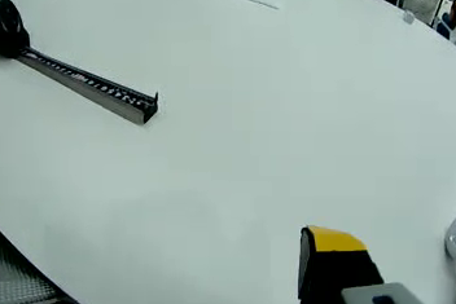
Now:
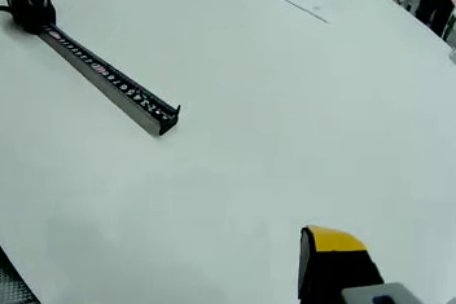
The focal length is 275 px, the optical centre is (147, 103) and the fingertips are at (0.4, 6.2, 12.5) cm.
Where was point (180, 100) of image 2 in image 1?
[156, 89]
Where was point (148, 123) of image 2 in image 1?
[131, 114]
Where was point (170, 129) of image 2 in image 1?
[152, 116]
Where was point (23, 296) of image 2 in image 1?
[39, 294]
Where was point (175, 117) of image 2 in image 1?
[155, 104]
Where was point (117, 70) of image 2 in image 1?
[95, 75]
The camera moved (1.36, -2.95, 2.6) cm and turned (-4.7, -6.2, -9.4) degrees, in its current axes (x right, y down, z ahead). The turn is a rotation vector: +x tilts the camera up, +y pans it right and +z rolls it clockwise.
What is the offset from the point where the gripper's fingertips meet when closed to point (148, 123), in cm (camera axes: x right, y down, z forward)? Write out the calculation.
In image 1: (131, 114)
Lens distortion: small
Corrected for the turn = (131, 114) rotated by (4.7, 6.2, 9.4) degrees = (161, 91)
Shift in y = 91 - 123 = -32 px
Pixels from centre = 91 - 103 = -12 px
Depth = (focal length × move down - pixels from centre × move ahead) / shift = (275 × (-2.95) - (-12) × 2.6) / (-32) = (-811.25 - (-31.2)) / (-32) = -780.05 / (-32) = 24.4 cm
Right of the camera = (x - centre x) × depth / focal length = (148 - 147) × 24.4 / 275 = 0.1 cm
Down from the camera = (y - centre y) × depth / focal length = (123 - 103) × 24.4 / 275 = 1.8 cm
Offset = (right, down, depth) - fingertips = (0.1, 1.8, 24.4) - (0.4, 6.2, 12.5) = (-0.3, -4.4, 11.9) cm
Is that point where the fingertips would close? no
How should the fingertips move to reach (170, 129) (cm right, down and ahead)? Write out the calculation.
In image 1: (152, 116)
Lens distortion: small
Corrected for the turn = (152, 116) rotated by (4.7, 6.2, 9.4) degrees = (181, 97)
Shift in y = 97 - 129 = -32 px
Pixels from centre = 97 - 103 = -6 px
Depth = (focal length × move down - pixels from centre × move ahead) / shift = (275 × (-2.95) - (-6) × 2.6) / (-32) = (-811.25 - (-15.6)) / (-32) = -795.65 / (-32) = 24.9 cm
Right of the camera = (x - centre x) × depth / focal length = (170 - 147) × 24.9 / 275 = 2.1 cm
Down from the camera = (y - centre y) × depth / focal length = (129 - 103) × 24.9 / 275 = 2.4 cm
Offset = (right, down, depth) - fingertips = (2.1, 2.4, 24.9) - (0.4, 6.2, 12.5) = (1.7, -3.8, 12.4) cm
Is that point where the fingertips would close? no
